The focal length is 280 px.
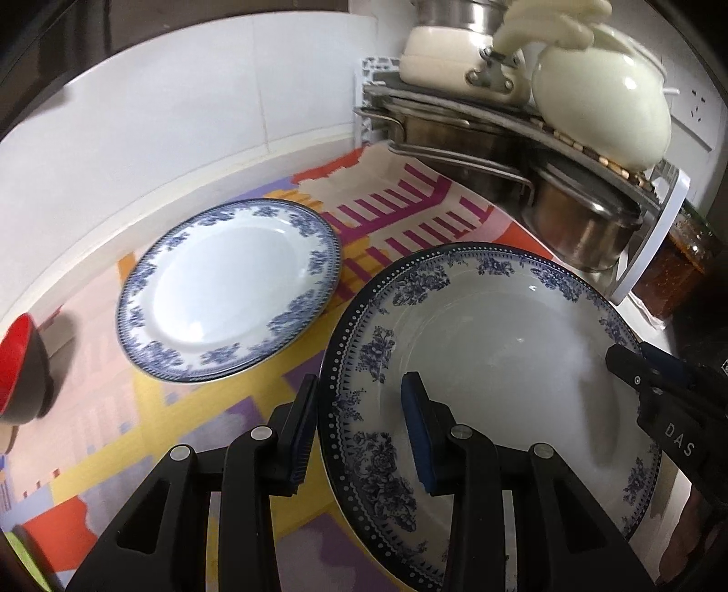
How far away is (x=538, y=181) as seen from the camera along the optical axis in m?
0.23

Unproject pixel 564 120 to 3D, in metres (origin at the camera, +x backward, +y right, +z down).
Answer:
(-0.149, 0.175, -0.161)

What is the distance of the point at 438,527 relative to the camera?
0.273ft

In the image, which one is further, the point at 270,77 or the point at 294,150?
the point at 294,150

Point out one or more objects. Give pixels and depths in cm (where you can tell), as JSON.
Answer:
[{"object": "brightly patterned cloth", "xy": [191, 437], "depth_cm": 14.0}, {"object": "cream-coloured kettle", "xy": [601, 109]}]

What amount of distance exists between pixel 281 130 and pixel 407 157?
165 mm

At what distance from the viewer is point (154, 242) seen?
251 millimetres

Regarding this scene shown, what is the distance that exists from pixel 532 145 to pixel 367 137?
0.23 meters

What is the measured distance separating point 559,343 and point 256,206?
0.31 metres

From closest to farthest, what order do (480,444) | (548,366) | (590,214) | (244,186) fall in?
(480,444) → (548,366) → (590,214) → (244,186)

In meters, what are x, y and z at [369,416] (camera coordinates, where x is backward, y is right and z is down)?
(-0.110, 0.004, 0.045)

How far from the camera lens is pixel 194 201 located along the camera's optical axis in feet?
0.88

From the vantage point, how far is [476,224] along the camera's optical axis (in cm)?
28.0

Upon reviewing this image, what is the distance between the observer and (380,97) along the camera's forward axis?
28.6 cm

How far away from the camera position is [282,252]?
0.24m

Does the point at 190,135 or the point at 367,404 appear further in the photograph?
the point at 190,135

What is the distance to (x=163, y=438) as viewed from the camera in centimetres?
13.6

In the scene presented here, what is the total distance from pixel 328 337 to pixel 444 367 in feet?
0.28
